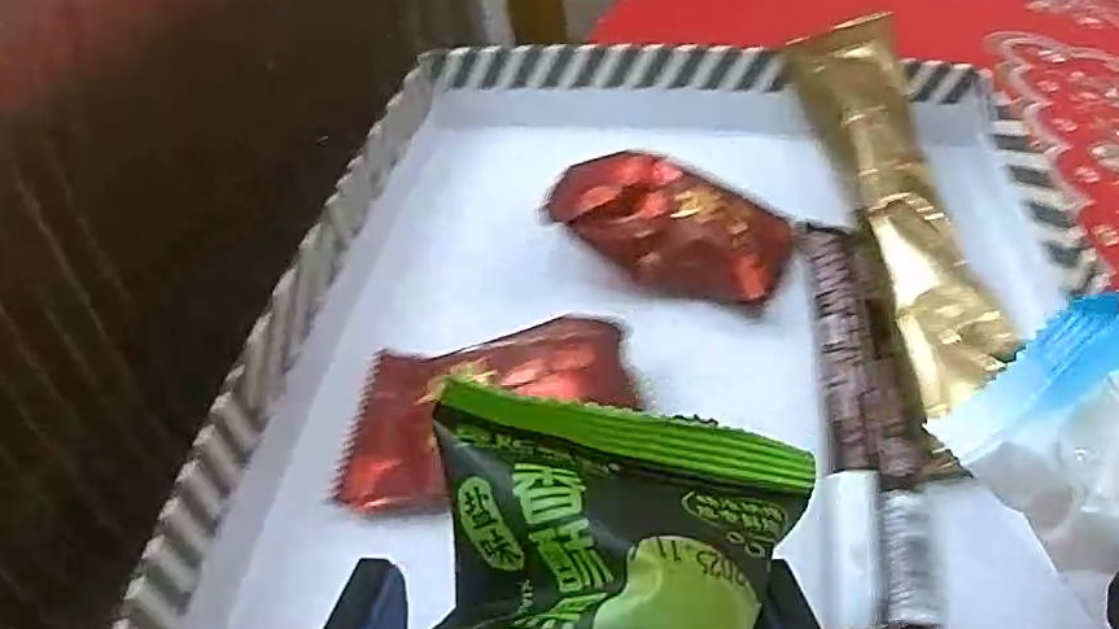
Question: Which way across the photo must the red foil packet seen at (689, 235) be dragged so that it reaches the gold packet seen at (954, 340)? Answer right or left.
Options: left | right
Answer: right

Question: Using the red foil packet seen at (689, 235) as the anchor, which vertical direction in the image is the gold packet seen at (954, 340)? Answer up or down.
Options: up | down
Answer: down

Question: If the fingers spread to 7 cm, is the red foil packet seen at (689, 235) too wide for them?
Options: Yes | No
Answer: No

